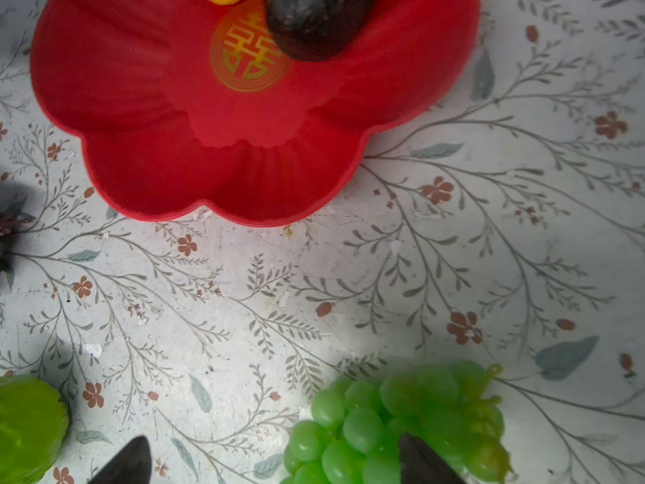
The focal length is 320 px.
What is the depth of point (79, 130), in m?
0.18
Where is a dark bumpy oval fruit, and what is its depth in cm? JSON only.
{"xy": [314, 28], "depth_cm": 16.5}
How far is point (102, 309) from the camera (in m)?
0.23
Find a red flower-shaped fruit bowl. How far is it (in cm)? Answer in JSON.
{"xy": [223, 126], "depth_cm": 21.6}
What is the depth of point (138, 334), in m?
0.22
